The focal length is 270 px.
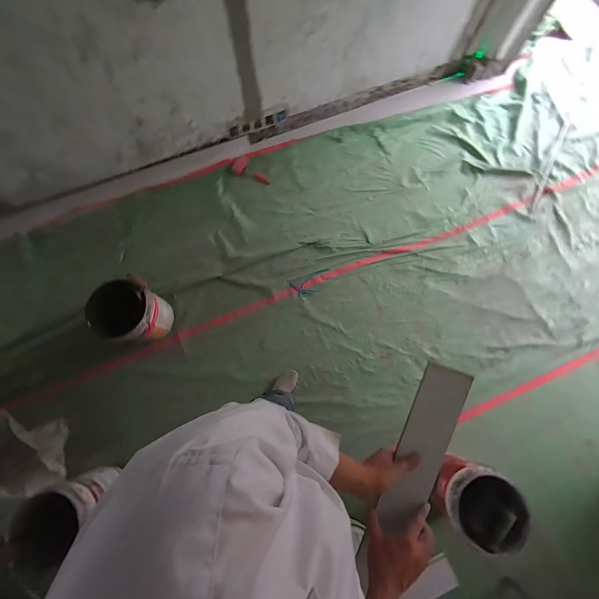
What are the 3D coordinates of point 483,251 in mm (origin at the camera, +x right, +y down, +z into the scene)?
(1250, -326, 1816)

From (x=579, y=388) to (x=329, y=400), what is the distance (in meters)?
1.584

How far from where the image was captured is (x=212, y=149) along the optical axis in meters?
1.931

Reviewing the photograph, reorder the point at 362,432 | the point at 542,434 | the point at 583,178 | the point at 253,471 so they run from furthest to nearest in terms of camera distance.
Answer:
the point at 583,178 → the point at 542,434 → the point at 362,432 → the point at 253,471

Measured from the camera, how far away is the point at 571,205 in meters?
1.865

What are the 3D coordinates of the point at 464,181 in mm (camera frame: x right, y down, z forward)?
(1185, -851, 1926)

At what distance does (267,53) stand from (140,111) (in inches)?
30.94

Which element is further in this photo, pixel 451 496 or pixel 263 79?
pixel 263 79

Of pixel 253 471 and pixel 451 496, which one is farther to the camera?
pixel 451 496

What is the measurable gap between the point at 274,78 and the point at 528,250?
6.533 feet

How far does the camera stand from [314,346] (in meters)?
1.644

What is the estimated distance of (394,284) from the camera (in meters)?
1.734

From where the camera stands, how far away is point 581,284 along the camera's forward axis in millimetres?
1792

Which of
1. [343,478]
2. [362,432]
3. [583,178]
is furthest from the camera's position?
[583,178]

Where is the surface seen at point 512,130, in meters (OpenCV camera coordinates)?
(1.586, -1.255, 1.993)

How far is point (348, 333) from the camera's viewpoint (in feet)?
5.501

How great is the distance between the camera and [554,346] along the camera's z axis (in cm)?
170.8

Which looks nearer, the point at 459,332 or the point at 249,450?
the point at 249,450

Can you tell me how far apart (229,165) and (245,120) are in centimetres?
30.2

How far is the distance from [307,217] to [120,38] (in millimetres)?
1289

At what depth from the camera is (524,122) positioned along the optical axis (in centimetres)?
201.6

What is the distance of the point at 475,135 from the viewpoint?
201.0 centimetres

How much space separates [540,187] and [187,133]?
8.038 ft
